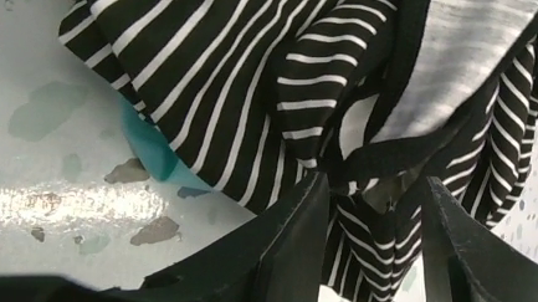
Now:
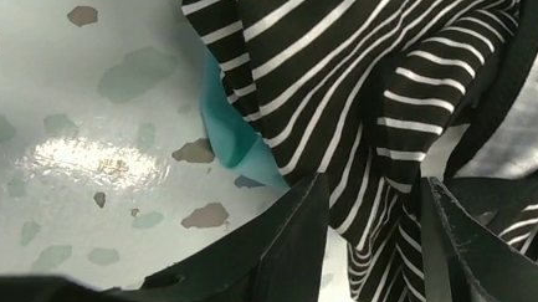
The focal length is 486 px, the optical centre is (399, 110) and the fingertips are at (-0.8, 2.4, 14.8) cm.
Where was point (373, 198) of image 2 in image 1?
[293, 181]
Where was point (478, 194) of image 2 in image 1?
[388, 156]
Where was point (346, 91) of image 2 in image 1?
[243, 85]
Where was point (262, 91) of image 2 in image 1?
[147, 100]
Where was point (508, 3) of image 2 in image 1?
out of view
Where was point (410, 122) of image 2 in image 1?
[305, 101]
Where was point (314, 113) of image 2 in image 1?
[213, 112]
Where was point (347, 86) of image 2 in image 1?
[243, 80]
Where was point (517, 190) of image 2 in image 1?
[428, 146]
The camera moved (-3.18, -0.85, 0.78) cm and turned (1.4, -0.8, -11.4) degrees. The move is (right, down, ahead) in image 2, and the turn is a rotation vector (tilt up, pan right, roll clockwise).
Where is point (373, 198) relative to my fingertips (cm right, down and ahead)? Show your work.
Same point in image 1: (293, 181)
Lens distortion: small
With the camera's turn undone = (293, 181) rotated by (-1.4, 0.8, 11.4) degrees = (287, 171)
Shift in x = 287 - 373 = -86 px
Pixels from centre = 287 - 399 = -112 px
Depth = (focal length * move right - pixels from centre * move ahead) / shift = (486 * (-3.18) - (-112) * 0.78) / (-86) = (-1545.48 - (-87.36)) / (-86) = -1458.12 / (-86) = 17.0 cm
Right of the camera = (x - centre x) * depth / focal length = (373 - 399) * 17.0 / 486 = -0.9 cm
Down from the camera = (y - centre y) * depth / focal length = (198 - 110) * 17.0 / 486 = 3.1 cm
Offset = (right, down, depth) - fingertips = (-0.9, 3.1, 17.0) - (-0.8, 2.4, 14.8) = (-0.1, 0.7, 2.2) cm
Between the fingers? no
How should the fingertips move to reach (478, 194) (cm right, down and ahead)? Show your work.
Same point in image 1: (388, 156)
Lens distortion: small
With the camera's turn undone = (388, 156) rotated by (-1.4, 0.8, 11.4) degrees = (385, 165)
Shift in x = 385 - 478 = -93 px
Pixels from centre = 385 - 399 = -14 px
Depth = (focal length * move right - pixels from centre * move ahead) / shift = (486 * (-3.18) - (-14) * 0.78) / (-93) = (-1545.48 - (-10.92)) / (-93) = -1534.56 / (-93) = 16.5 cm
Right of the camera = (x - centre x) * depth / focal length = (478 - 399) * 16.5 / 486 = 2.7 cm
Down from the camera = (y - centre y) * depth / focal length = (194 - 110) * 16.5 / 486 = 2.9 cm
Offset = (right, down, depth) - fingertips = (2.7, 2.9, 16.5) - (-0.8, 2.4, 14.8) = (3.5, 0.5, 1.7) cm
Between the fingers? maybe
